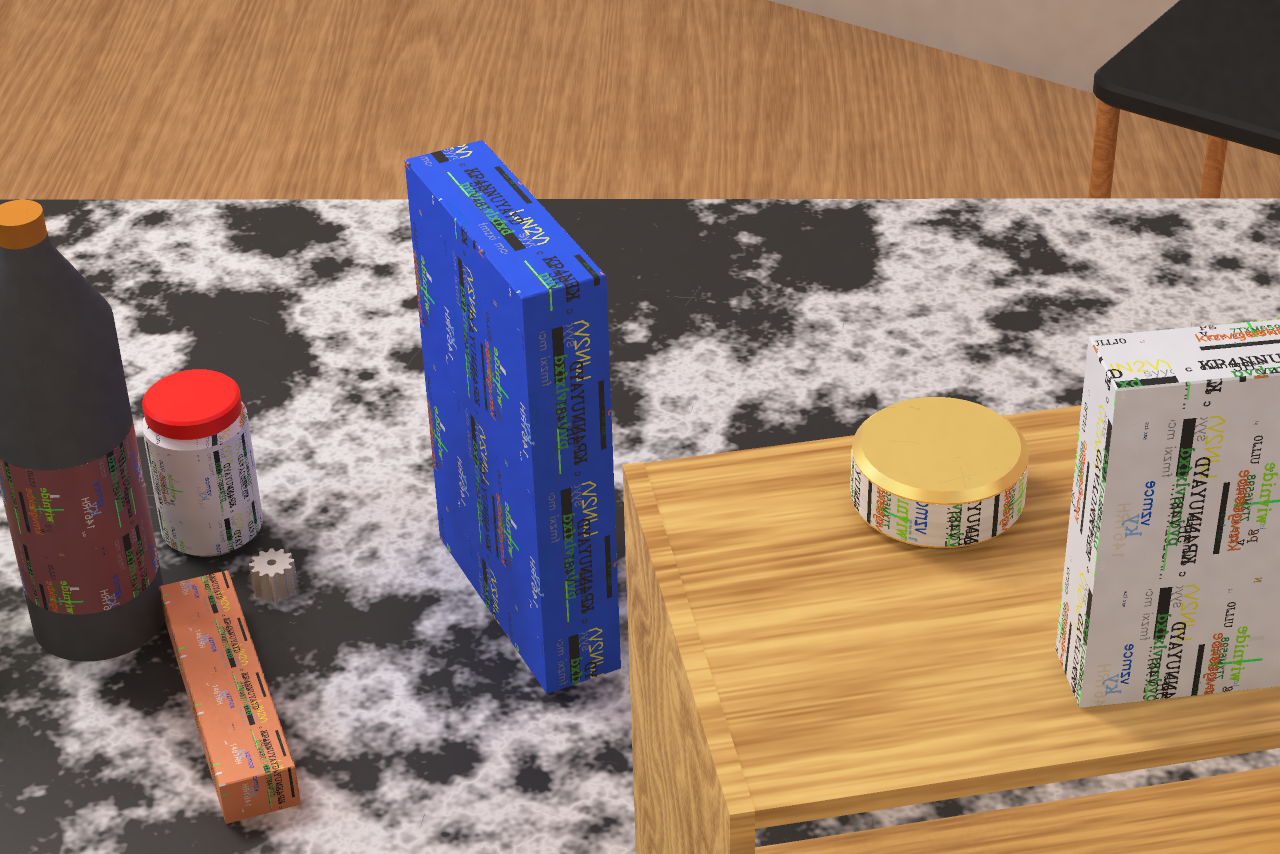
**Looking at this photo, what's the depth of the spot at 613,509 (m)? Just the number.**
1.43

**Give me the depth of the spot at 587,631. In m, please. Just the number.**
1.48

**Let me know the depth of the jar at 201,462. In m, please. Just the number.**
1.56

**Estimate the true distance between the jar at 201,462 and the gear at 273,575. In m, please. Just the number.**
0.09

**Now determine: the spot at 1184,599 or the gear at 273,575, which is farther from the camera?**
gear at 273,575

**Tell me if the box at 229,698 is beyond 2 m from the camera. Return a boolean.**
False

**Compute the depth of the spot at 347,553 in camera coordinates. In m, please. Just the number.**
1.61

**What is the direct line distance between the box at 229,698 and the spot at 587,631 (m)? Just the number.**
0.22

